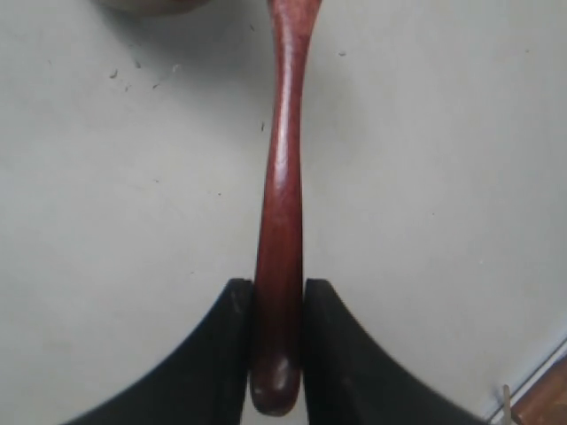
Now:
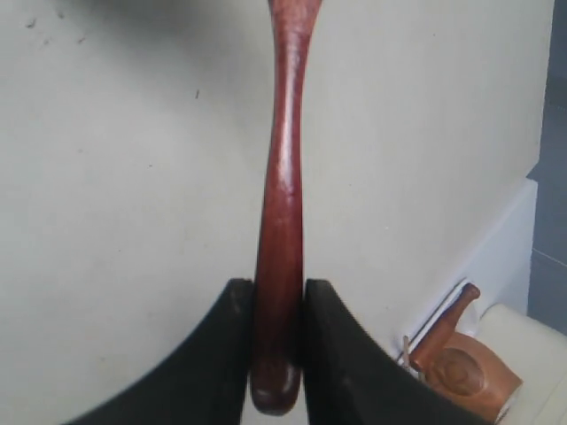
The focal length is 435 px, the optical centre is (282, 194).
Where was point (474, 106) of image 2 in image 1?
out of view
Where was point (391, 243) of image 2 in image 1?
[483, 281]
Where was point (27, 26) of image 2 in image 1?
[110, 76]
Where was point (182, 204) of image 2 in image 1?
[249, 233]
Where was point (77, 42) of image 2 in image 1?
[152, 87]
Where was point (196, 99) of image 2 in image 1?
[261, 132]
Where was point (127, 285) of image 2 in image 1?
[197, 308]
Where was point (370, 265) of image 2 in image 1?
[459, 304]
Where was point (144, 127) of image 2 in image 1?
[212, 161]
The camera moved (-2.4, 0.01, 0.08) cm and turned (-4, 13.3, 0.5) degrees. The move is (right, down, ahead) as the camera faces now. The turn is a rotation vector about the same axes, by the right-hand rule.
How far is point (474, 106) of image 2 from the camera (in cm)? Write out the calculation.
Same point in image 1: out of view, so can't triangulate
Depth ≈ 46.7 cm
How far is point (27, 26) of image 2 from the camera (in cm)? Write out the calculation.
Same point in image 1: (110, 76)
Lens distortion: small
Without the rotation = (110, 76) rotated by (4, -13.3, -0.5) degrees = (-29, 26)
Parallax in x = -29 − 27 = -56 px
Pixels from centre = -29 − 282 = -311 px
Depth = (focal length × move right − pixels from centre × move ahead) ÷ parallax = (435 × (-2.4) − (-311) × 0.08) ÷ (-56) = (-1044 − (-24.88)) ÷ (-56) = -1019.12 ÷ (-56) = 18.2 cm
